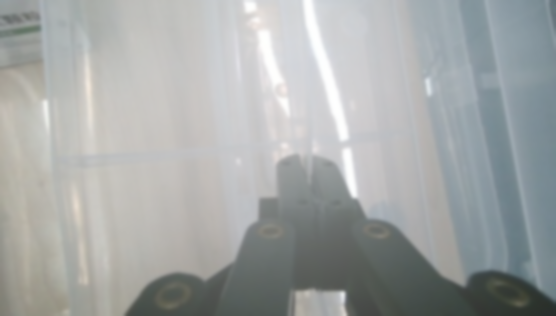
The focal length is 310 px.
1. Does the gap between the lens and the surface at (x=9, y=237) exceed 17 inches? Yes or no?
no
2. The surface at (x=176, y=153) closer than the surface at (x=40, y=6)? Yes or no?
no
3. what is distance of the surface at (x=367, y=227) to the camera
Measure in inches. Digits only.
2.9
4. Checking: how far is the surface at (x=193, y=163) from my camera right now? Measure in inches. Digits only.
10.6
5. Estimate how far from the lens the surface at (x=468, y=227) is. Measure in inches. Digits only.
12.8
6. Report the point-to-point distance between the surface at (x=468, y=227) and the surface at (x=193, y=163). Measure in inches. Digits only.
11.5
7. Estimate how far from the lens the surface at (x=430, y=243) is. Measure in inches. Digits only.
12.4
